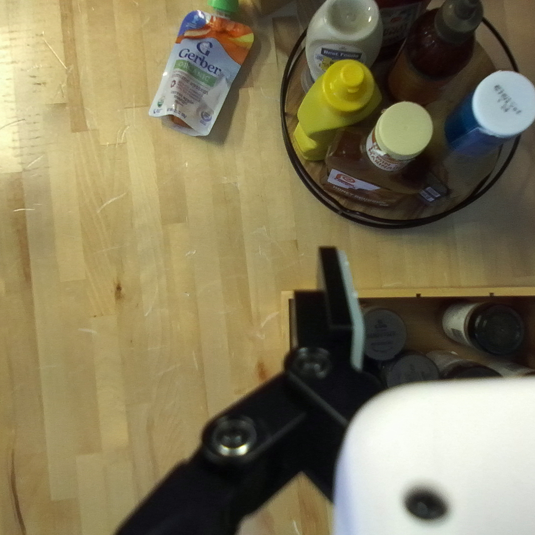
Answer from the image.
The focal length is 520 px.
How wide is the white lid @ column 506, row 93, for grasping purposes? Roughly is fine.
0.04 m
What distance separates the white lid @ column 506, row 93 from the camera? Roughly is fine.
0.32 m
